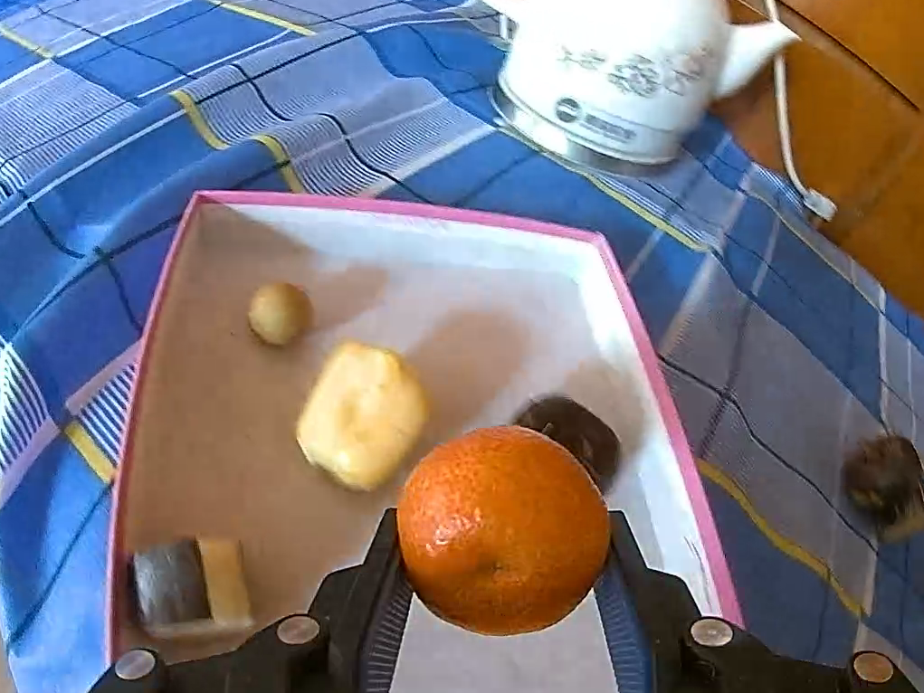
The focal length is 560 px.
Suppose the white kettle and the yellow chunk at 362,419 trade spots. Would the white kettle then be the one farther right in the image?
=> No
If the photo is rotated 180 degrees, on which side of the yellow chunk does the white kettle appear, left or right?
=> Left
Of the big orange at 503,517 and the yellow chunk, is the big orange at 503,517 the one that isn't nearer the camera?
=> No
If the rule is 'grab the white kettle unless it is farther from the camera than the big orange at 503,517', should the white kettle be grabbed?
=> No
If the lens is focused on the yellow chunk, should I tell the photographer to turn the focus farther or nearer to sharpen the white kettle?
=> Farther
